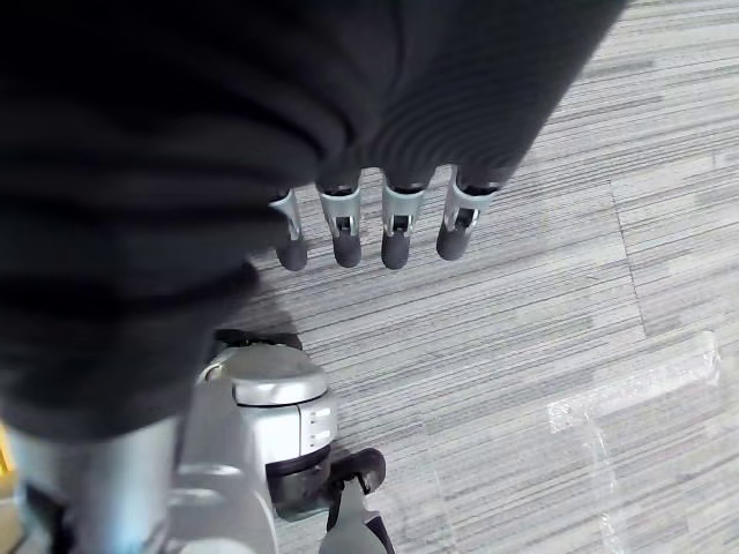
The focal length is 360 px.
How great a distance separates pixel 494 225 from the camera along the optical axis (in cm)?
63.0

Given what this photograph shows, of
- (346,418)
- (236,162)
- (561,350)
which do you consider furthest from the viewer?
(561,350)

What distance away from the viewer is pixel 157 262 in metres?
0.067

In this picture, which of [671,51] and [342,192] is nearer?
[342,192]

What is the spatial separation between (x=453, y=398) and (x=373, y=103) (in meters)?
0.631

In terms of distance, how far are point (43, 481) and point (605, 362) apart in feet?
2.625

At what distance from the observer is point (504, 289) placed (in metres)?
0.638

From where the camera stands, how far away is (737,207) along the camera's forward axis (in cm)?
71.6

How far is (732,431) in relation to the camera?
73.7cm

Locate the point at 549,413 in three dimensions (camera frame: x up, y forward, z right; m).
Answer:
(-0.215, 0.661, 0.356)

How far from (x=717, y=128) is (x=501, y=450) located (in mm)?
751

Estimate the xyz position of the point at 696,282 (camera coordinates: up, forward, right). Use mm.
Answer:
(24, 704, 668)

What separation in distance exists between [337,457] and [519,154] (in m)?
0.586

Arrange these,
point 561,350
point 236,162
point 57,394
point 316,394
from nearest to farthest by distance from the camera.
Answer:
point 236,162 < point 57,394 < point 316,394 < point 561,350

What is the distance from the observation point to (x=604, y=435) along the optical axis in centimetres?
68.3

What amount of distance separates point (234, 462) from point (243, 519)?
41mm

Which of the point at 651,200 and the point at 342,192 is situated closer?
the point at 342,192

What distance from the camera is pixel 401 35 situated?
51mm

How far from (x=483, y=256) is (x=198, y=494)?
0.548 m

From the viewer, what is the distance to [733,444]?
739mm

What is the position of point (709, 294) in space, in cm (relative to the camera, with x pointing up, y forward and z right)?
(-0.1, 71.1, 70.0)

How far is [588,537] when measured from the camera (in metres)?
0.689

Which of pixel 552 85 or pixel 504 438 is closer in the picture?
pixel 552 85
